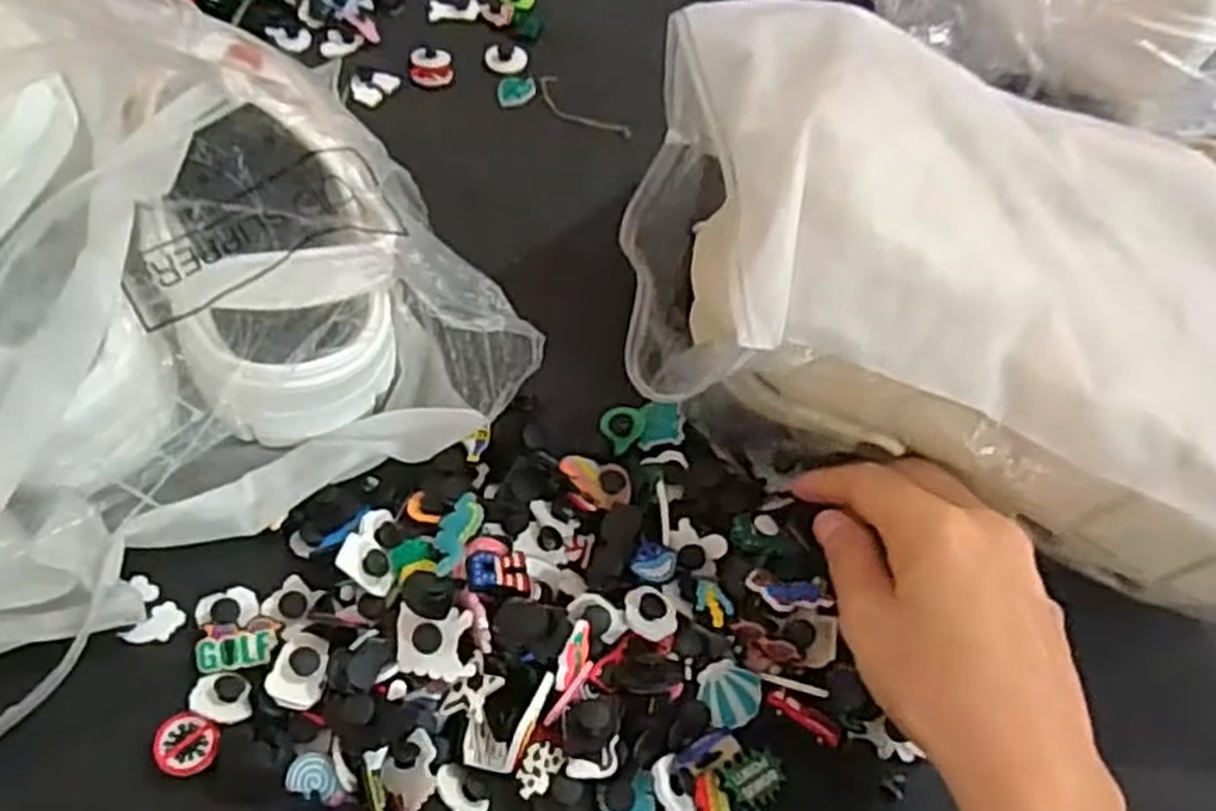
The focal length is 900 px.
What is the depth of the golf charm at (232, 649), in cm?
36.4
